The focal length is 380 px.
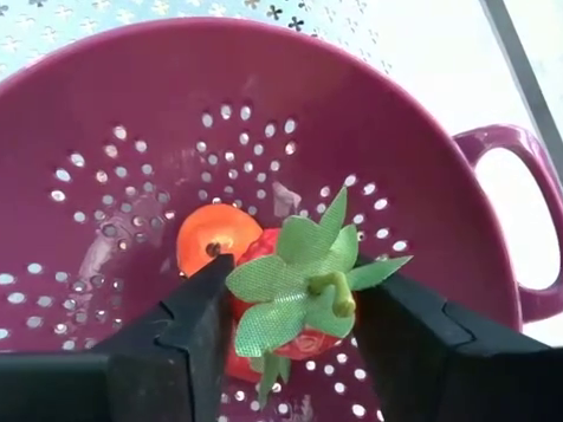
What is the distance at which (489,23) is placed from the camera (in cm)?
140.5

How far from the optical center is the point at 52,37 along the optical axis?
0.499 ft

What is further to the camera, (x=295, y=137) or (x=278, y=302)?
(x=295, y=137)

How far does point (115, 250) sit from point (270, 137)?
61mm

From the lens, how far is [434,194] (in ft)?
0.379

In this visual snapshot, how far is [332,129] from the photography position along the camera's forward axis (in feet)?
0.381

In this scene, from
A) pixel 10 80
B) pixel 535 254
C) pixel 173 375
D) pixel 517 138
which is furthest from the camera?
pixel 535 254

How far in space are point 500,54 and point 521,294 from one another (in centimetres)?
158.7

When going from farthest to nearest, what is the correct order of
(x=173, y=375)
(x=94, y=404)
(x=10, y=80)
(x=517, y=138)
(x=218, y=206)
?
(x=218, y=206), (x=517, y=138), (x=10, y=80), (x=173, y=375), (x=94, y=404)

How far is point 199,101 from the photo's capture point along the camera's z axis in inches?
4.24

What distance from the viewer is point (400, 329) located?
0.075m

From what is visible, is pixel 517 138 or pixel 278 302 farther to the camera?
pixel 517 138

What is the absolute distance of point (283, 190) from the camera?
12.8 cm

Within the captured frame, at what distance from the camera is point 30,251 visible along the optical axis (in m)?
0.101

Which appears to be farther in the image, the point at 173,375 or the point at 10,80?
the point at 10,80

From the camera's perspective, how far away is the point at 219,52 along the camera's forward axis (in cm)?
9.8

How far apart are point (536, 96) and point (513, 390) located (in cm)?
166.9

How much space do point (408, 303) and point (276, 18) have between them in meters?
0.205

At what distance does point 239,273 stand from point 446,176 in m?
0.066

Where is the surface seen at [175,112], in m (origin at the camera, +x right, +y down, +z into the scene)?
(-0.030, -0.028, 0.108)

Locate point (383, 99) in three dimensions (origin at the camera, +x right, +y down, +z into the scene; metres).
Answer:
(0.028, -0.030, 0.106)

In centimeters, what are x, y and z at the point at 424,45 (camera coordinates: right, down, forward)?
(48.5, -56.6, 133.3)

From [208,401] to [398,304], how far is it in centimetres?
4.2
